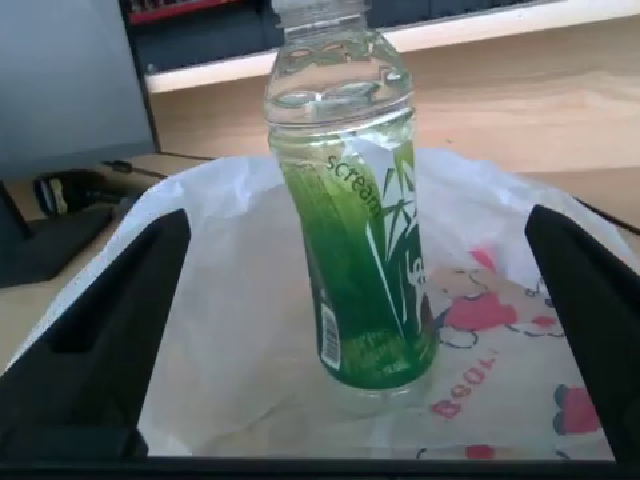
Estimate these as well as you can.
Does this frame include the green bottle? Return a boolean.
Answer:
true
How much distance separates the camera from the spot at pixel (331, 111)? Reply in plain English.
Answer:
About 17.2 cm.
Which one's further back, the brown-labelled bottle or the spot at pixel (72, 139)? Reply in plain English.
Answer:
No brown-labelled bottle in view, so I can't say.
